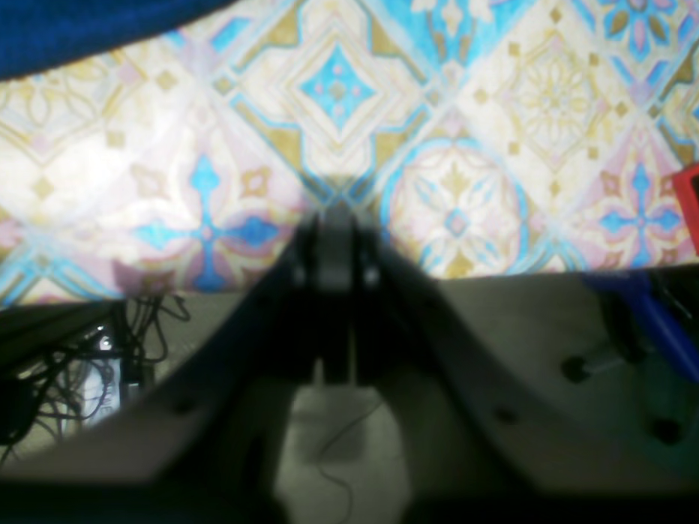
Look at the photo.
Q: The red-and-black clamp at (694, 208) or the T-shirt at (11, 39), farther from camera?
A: the red-and-black clamp
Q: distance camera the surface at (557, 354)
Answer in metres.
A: around 1.203 m
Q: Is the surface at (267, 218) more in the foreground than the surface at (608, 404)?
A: yes
